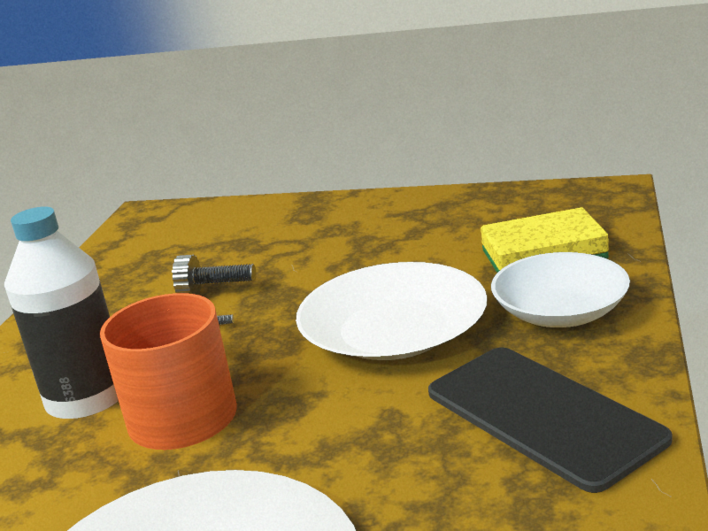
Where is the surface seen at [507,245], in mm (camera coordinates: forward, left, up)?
(833, -130, 17)

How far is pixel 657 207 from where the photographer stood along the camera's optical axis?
0.920m

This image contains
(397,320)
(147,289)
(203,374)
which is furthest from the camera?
(147,289)

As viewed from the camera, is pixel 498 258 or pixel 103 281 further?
pixel 103 281

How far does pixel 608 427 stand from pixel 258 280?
380 mm

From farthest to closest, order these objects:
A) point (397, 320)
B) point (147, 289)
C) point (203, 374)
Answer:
point (147, 289), point (397, 320), point (203, 374)

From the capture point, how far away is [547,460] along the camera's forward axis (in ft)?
1.963

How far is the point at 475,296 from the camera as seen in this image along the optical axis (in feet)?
2.529

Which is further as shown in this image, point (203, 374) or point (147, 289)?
point (147, 289)

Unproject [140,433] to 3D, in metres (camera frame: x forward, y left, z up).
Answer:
(0.677, 0.147, -0.115)

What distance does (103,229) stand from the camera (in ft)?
3.470

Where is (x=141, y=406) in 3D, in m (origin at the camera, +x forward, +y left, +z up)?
(0.663, 0.143, -0.095)

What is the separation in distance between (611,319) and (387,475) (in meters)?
0.237

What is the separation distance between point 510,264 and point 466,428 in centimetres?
19.2

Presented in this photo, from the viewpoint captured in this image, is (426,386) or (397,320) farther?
(397,320)

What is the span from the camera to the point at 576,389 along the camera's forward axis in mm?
659

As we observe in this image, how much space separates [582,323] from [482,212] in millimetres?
254

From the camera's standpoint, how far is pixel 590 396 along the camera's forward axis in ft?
2.131

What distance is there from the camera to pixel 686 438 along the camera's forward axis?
24.04 inches

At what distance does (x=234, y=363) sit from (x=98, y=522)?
0.658ft

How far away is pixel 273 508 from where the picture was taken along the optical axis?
0.587 metres

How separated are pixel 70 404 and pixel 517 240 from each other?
1.270 feet

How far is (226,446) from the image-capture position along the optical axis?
670 mm
